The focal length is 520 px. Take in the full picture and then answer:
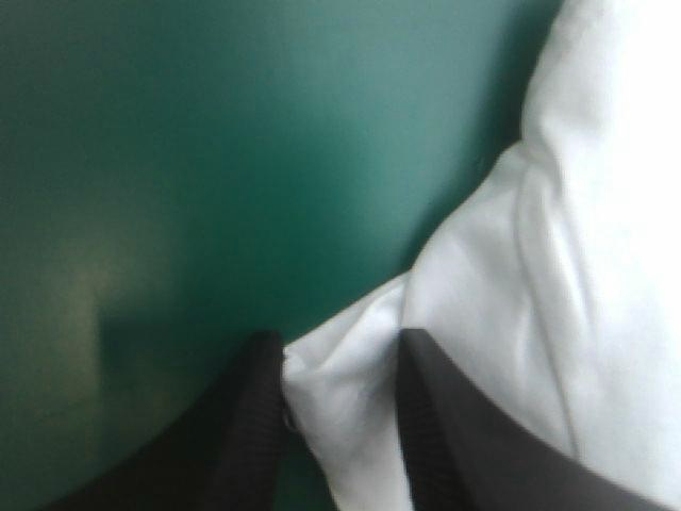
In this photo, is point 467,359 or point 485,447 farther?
point 467,359

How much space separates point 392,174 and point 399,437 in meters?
0.06

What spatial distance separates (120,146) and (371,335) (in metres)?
0.07

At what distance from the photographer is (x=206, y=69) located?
0.11 m

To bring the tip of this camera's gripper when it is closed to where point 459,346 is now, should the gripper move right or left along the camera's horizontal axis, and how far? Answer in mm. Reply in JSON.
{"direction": "right", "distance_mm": 26}

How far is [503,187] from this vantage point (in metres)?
0.12

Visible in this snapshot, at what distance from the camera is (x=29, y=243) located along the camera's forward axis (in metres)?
0.11

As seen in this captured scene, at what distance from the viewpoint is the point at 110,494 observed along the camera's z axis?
61 millimetres

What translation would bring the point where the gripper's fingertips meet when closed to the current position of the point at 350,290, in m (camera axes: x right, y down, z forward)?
(0.002, -0.018, -0.003)

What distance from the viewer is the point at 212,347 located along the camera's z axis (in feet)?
0.38

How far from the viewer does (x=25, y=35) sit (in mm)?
106

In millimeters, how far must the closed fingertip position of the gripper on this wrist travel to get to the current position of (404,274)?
26

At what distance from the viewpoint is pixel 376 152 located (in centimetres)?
11.3

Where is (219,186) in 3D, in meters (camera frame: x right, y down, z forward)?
(-0.025, -0.009, 0.112)

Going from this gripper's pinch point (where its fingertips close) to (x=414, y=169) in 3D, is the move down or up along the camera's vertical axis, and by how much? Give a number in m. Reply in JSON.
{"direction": "up", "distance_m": 0.044}

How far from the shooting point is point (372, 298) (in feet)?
0.39

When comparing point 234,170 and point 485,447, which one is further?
point 234,170

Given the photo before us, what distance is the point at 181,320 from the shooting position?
0.12 m

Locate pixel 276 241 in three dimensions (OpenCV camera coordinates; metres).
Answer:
(-0.013, 0.003, 0.114)

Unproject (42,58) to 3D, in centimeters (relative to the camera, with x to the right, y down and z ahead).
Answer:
(-5.9, -3.4, 10.6)

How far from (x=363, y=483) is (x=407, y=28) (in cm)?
10.3

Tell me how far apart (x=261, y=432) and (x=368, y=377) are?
3.4cm

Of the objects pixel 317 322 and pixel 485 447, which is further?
pixel 317 322

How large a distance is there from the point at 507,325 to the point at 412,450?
3.5 cm

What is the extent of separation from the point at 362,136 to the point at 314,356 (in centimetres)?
5.0
